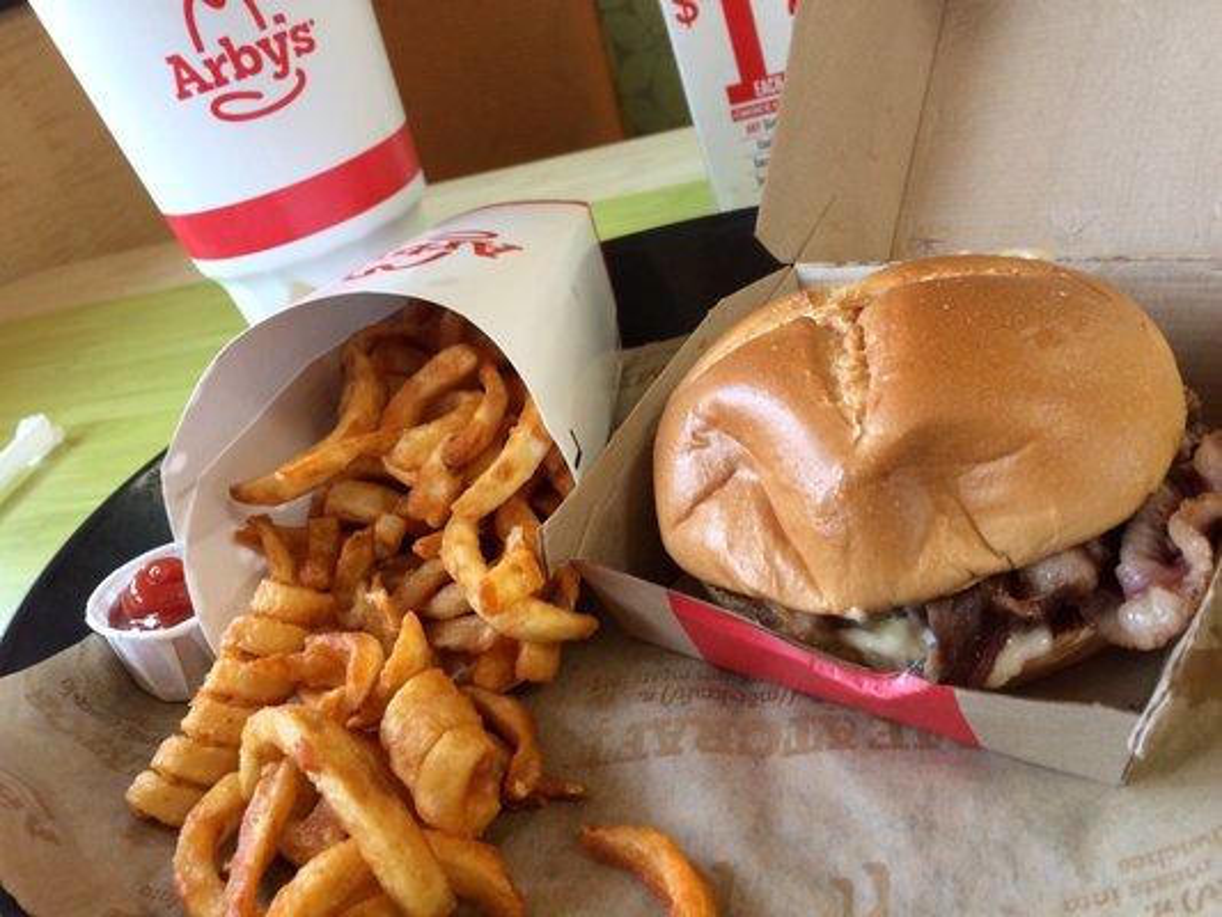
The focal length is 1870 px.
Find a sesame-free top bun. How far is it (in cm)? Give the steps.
Location: (915, 432)
Opposite edges: (659, 496), (1177, 372)
Apparent span = √((1177 - 659)² + (496 - 372)²) = 533 px
Physical span ≈ 11.2 cm
Distance = focal length × physical span / apparent span = 1870 × 11.2 / 533 = 39.3 cm
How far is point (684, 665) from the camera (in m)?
0.441
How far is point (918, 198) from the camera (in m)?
0.512
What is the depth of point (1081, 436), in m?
0.382
